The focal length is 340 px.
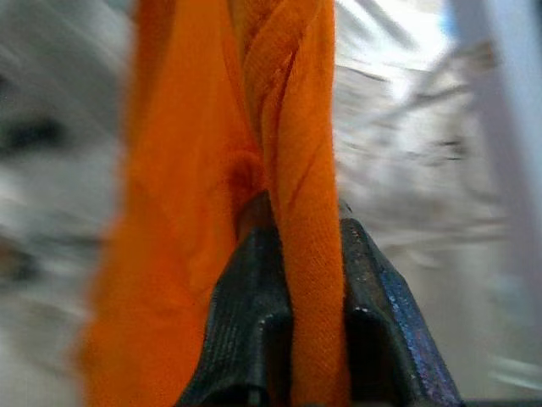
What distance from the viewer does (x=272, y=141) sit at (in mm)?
62

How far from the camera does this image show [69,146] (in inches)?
33.22

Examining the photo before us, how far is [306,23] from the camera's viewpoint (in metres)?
0.060

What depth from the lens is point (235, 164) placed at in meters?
0.093

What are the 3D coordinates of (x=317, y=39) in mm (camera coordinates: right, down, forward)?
(8, -28, 61)

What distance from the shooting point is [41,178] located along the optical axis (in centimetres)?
81.0

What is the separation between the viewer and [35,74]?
0.850 meters

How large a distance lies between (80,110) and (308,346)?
0.981 meters

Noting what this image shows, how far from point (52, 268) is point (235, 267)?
34.80 inches

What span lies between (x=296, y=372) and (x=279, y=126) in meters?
0.042

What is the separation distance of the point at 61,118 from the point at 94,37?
24.6cm

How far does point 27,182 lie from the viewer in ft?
2.622

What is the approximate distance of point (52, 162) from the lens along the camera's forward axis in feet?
2.708

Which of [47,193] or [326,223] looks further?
[47,193]

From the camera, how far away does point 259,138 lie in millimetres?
68

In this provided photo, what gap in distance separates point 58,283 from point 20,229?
148 millimetres

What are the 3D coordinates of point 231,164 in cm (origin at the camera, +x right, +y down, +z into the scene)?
(-1.1, -1.0, 9.4)

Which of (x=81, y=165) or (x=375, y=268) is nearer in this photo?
(x=375, y=268)

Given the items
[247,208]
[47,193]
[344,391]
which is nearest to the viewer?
[344,391]

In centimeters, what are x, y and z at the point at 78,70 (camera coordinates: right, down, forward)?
(-49.7, -33.5, 88.8)

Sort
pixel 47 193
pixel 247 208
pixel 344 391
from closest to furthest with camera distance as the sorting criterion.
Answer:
pixel 344 391 < pixel 247 208 < pixel 47 193

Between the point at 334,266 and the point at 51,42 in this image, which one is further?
the point at 51,42

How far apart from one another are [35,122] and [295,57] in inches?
38.16
